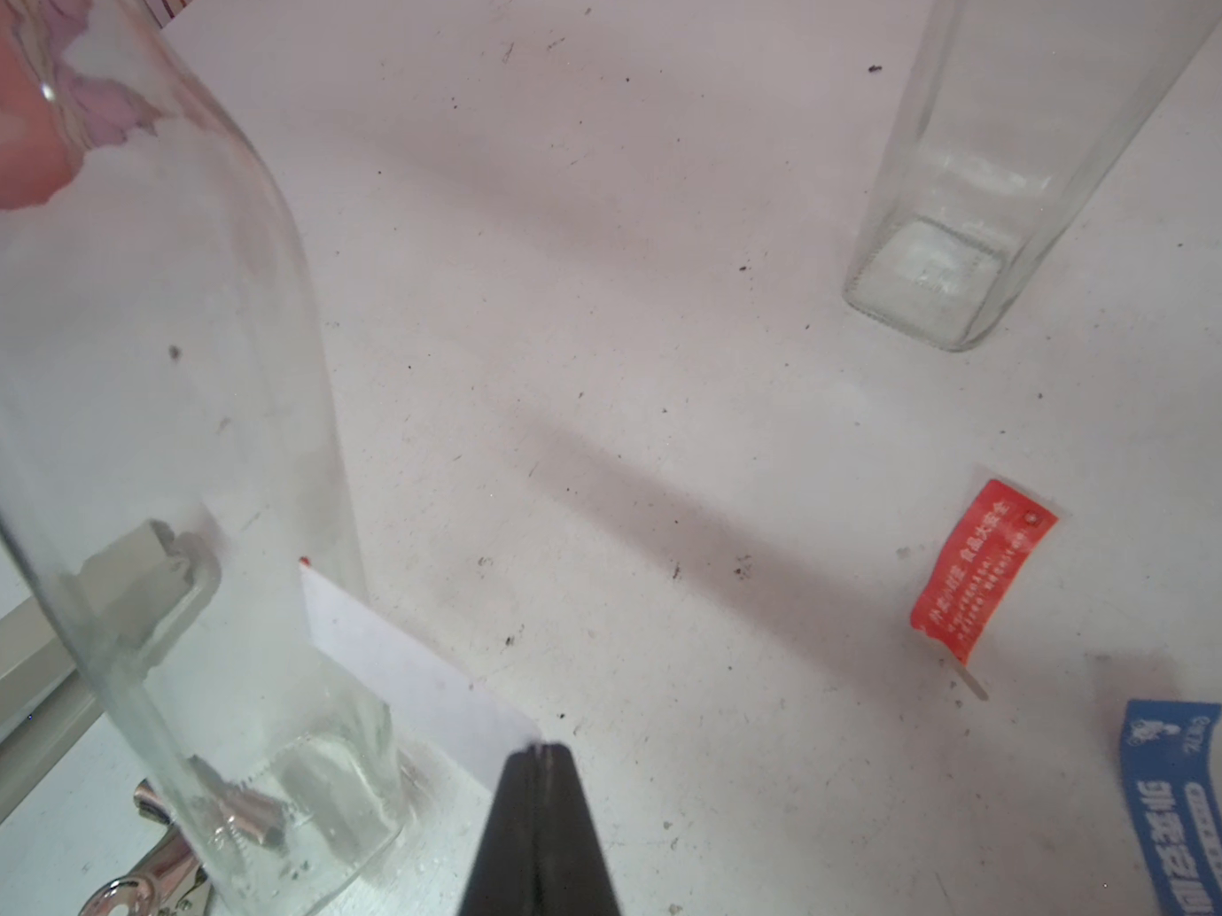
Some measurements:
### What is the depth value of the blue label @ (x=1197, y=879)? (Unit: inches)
Approximately 6.2 inches.

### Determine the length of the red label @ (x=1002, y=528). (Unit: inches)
Around 2.1 inches, longest side.

